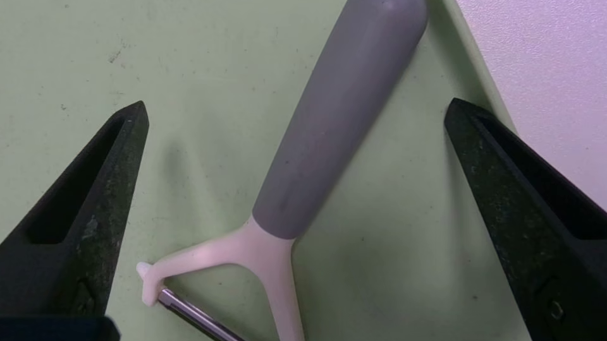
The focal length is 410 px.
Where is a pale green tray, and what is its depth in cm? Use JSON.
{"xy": [55, 11], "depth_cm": 15.9}
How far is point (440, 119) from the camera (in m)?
0.128
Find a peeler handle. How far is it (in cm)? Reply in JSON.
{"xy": [379, 29], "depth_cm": 11.2}
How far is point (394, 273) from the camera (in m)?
0.138
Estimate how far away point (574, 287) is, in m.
0.072
